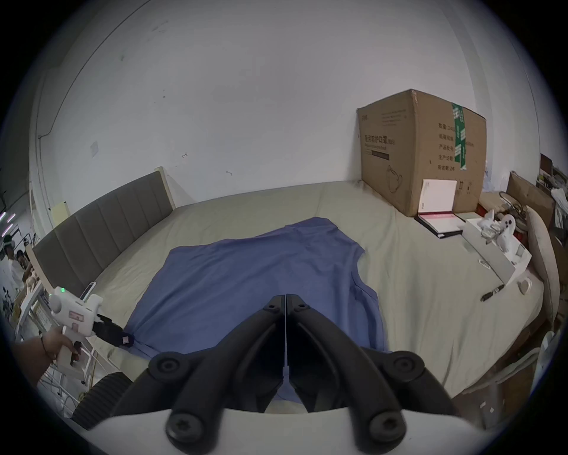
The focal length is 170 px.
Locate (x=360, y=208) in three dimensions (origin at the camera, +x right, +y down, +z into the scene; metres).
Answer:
(0.335, -0.084, 0.679)

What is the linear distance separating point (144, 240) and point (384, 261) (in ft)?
3.766

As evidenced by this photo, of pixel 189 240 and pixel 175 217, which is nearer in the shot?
pixel 189 240

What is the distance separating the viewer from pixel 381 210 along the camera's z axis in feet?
2.083

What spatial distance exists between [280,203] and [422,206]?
2.200 feet

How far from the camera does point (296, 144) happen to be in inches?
40.10

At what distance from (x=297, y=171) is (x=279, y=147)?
0.203m

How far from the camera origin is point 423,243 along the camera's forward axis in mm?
405

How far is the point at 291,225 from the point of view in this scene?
0.619 m

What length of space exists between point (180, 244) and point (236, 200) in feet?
1.621

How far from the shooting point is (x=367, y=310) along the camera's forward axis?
281 mm

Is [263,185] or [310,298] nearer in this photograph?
[310,298]

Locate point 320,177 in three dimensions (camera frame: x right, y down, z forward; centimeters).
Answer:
(25.3, -35.0, 111.6)

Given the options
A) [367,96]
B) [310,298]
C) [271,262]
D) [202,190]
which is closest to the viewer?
[310,298]

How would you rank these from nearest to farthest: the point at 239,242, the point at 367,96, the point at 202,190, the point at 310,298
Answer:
1. the point at 310,298
2. the point at 239,242
3. the point at 367,96
4. the point at 202,190

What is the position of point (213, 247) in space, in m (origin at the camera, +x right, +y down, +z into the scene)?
(-0.256, 0.072, 0.574)

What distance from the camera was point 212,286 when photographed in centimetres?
40.5

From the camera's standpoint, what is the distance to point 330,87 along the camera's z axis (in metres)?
0.806

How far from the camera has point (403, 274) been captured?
0.332 meters

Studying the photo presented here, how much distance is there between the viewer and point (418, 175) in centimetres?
47.7

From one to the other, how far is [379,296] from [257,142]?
1082 mm

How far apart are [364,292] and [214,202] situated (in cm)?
108.7

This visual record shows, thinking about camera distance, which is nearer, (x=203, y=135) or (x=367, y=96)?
(x=367, y=96)
